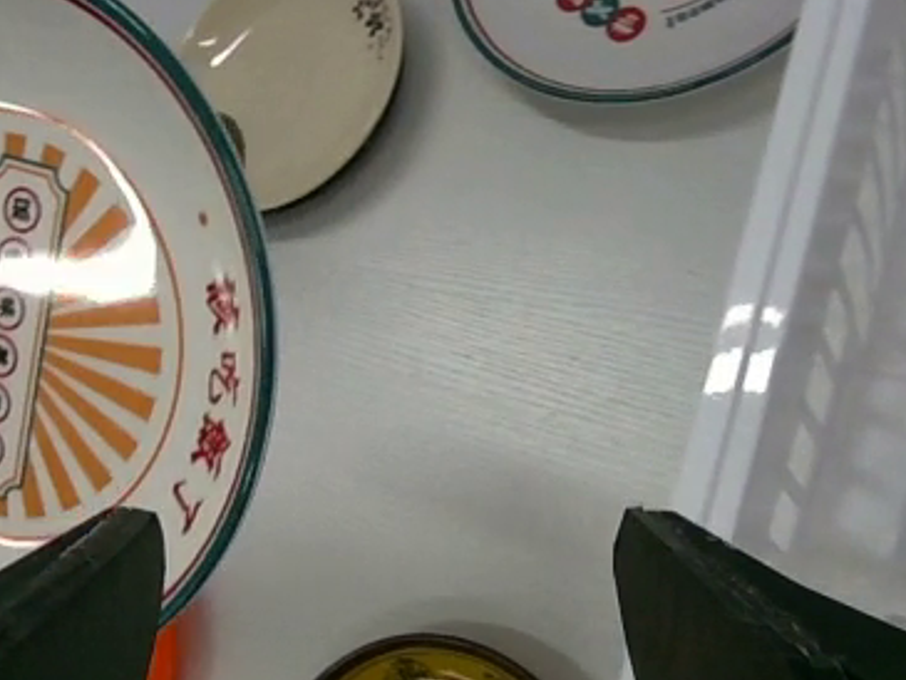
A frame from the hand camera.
Q: If each half of the frame held a separate inventory, which half's inventory, right or left, would contain the cream plate located at x=299, y=48?
[A] right [B] left
A: [B]
Q: For someone looking through this camera's viewfinder, is the cream plate located at x=299, y=48 on their right or left?
[A] right [B] left
A: [B]
